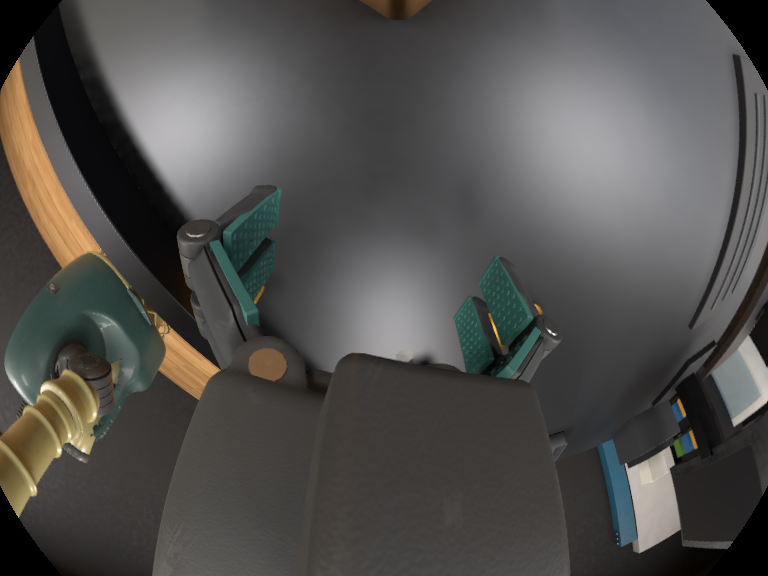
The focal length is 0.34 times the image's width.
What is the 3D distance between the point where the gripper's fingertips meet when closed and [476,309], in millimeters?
60

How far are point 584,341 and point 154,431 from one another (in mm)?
4190

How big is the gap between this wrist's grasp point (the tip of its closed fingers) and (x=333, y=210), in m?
0.055

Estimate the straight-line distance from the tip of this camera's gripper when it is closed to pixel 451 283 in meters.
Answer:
0.084

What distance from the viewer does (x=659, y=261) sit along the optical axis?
16.3 cm

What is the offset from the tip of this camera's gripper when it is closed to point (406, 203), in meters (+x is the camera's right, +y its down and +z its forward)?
(0.016, -0.039, 0.023)

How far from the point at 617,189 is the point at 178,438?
14.316 ft

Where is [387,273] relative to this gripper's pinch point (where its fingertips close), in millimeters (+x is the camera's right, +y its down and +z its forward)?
(5, 3, 60)

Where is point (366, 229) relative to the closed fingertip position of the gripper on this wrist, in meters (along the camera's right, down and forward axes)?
(-0.010, -0.025, 0.036)

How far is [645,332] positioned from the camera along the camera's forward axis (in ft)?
0.777

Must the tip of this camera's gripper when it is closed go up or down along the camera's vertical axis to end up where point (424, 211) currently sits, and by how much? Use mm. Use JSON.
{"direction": "up", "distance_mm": 35}

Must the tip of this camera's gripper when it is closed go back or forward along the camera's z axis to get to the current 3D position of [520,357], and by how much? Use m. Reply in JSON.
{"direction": "back", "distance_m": 0.061}

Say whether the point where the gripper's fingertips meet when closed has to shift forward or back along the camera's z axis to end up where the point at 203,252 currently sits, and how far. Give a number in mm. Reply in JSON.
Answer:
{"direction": "back", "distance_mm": 69}

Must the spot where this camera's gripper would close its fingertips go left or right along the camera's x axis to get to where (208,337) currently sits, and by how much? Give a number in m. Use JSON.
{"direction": "left", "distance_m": 0.066}

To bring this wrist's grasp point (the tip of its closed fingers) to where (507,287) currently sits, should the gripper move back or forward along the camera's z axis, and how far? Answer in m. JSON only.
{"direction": "back", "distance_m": 0.022}

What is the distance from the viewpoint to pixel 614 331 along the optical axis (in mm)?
234

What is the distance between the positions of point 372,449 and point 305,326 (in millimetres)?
232

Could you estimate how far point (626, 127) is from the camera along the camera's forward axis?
0.325 ft

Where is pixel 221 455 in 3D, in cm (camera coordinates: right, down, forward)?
(-2.6, 2.7, 3.0)

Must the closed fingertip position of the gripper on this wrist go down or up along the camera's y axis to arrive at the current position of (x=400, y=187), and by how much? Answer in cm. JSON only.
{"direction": "up", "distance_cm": 4.7}
